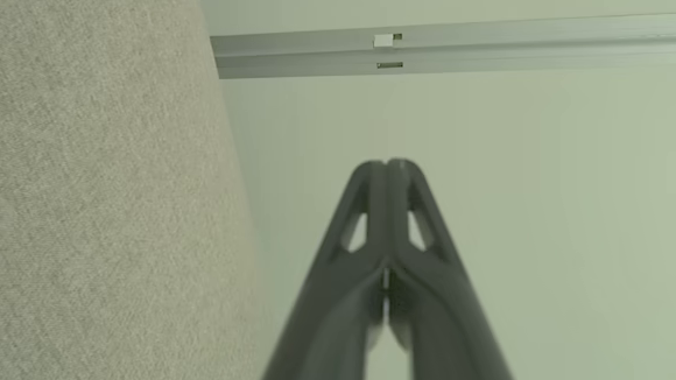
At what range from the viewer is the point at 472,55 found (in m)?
0.697

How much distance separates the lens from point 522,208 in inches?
32.44

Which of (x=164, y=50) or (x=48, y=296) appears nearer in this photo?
(x=48, y=296)

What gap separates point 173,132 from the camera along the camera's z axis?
0.331 metres

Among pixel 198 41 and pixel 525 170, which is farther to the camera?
pixel 525 170

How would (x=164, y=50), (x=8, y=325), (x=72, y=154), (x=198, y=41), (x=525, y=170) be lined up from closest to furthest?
(x=8, y=325), (x=72, y=154), (x=164, y=50), (x=198, y=41), (x=525, y=170)

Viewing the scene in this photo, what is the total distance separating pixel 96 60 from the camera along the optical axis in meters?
0.254

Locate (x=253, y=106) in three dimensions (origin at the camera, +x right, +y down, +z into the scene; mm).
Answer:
(-118, -120, 805)

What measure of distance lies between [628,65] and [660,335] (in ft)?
1.636

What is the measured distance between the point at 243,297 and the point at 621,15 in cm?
53.9

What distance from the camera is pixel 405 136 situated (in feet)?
2.608

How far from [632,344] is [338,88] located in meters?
0.663

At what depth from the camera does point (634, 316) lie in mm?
910

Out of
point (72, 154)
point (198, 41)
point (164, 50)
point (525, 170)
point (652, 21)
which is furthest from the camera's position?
point (525, 170)

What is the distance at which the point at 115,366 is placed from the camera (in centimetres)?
27.2

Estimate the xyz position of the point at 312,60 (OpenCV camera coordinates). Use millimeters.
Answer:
(-32, -174, 744)

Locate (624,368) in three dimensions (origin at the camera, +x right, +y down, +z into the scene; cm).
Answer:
(50.0, 31.2, 98.0)

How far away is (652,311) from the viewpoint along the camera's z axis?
900 mm

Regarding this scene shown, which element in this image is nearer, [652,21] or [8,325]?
[8,325]

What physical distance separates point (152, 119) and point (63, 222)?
87mm

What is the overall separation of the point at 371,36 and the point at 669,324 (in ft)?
2.241

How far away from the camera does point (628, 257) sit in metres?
0.845

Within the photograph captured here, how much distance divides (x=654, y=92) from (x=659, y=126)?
51 mm
